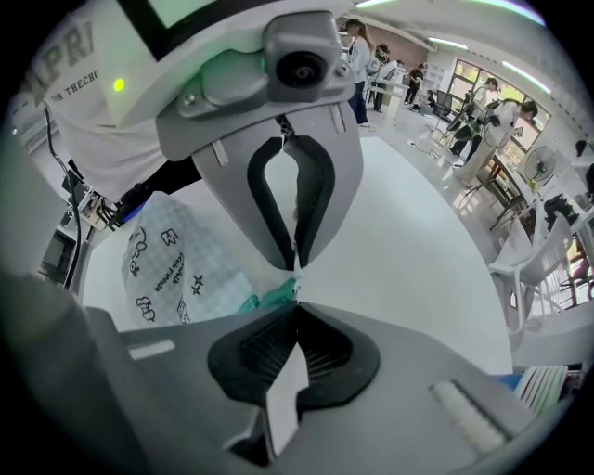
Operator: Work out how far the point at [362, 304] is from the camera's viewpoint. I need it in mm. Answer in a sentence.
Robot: Seen from the camera, the point at [362, 304] lies at a depth of 103 millimetres.
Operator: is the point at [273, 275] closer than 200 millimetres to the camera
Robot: yes
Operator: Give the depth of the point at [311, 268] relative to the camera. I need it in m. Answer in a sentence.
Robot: The point at [311, 268] lies at roughly 0.121 metres from the camera.
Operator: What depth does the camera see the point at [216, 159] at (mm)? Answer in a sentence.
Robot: The range from the camera to the point at [216, 159] is 72 millimetres.
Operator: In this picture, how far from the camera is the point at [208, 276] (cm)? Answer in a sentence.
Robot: In camera coordinates, the point at [208, 276] has a depth of 10.1 centimetres.
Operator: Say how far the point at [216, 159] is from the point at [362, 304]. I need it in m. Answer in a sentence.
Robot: Measured in 3D, the distance from the point at [216, 159] to the point at [362, 304] is 0.151 metres.
